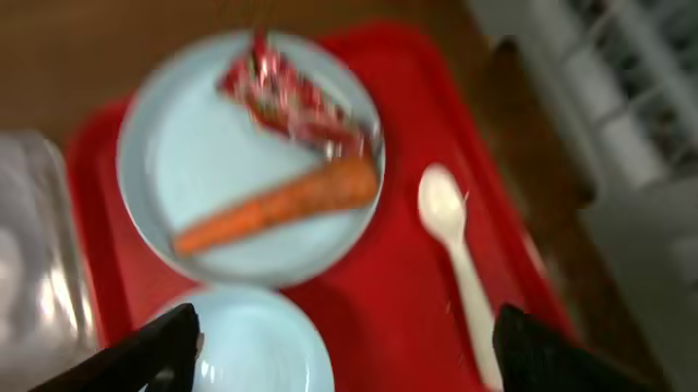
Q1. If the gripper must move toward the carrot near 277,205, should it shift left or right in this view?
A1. Left

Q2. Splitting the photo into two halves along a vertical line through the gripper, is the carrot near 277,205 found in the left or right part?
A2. Left

